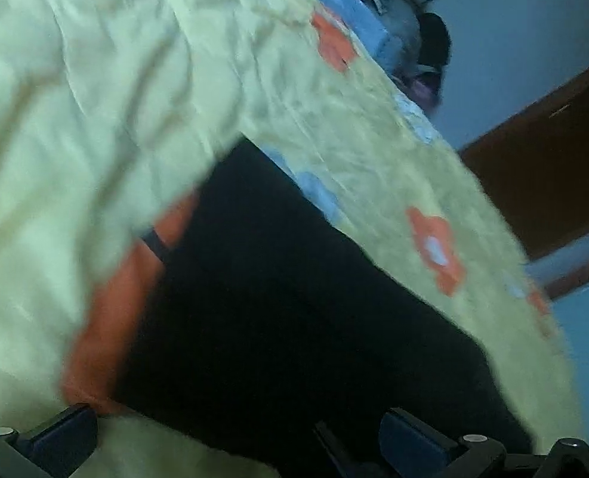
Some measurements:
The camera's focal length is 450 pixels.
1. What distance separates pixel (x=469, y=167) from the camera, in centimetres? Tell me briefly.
About 247.0 centimetres from the camera.
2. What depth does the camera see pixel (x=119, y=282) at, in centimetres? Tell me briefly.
About 16.9 centimetres from the camera.
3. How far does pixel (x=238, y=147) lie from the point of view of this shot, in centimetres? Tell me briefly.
25.9 centimetres or so.
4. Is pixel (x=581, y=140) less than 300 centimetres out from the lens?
yep
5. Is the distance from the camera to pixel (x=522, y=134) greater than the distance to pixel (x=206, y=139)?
yep
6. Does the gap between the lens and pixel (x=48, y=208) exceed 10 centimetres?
yep
